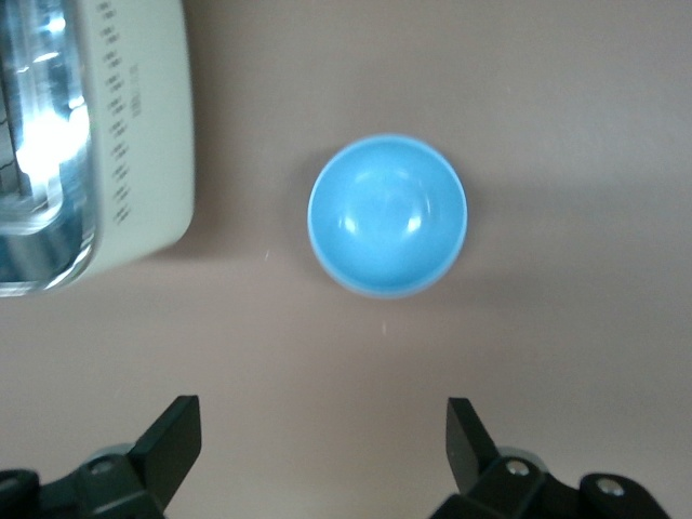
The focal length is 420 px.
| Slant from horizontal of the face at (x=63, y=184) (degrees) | 4° |
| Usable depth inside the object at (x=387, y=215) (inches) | 1.2 in |
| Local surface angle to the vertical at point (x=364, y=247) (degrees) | 72° |
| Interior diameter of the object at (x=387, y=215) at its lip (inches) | 5.2 in |
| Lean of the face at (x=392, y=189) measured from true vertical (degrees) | 80° |
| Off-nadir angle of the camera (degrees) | 11° |
